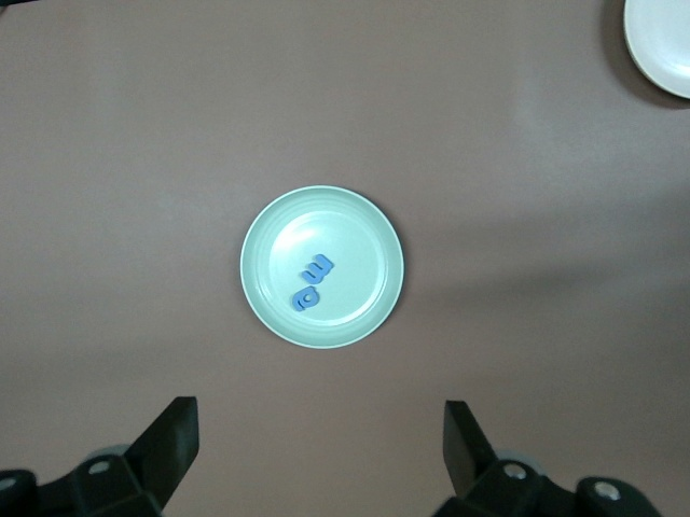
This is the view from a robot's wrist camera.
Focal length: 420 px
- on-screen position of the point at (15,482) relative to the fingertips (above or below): below
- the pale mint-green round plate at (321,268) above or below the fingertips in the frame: above
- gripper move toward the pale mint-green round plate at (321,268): 2.4 cm left, 2.3 cm up, 36.6 cm forward
